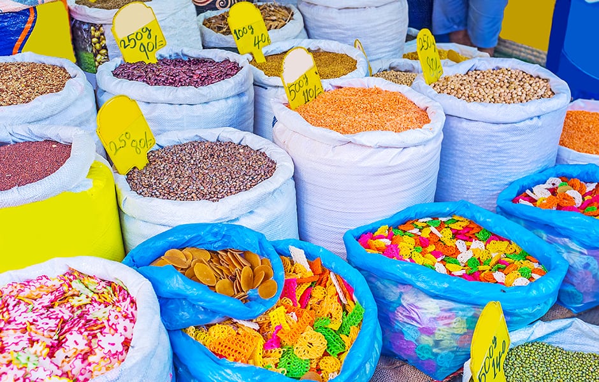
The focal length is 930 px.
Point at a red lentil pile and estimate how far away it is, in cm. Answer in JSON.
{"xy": [363, 111], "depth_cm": 250.6}
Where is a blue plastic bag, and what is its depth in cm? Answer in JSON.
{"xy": [194, 293], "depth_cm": 197.6}
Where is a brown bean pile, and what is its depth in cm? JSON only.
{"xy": [201, 172], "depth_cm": 235.3}
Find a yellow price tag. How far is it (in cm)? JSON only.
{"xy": [124, 134], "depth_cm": 231.3}
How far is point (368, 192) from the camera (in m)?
2.402
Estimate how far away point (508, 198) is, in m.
2.542
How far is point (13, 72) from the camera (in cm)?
261.5
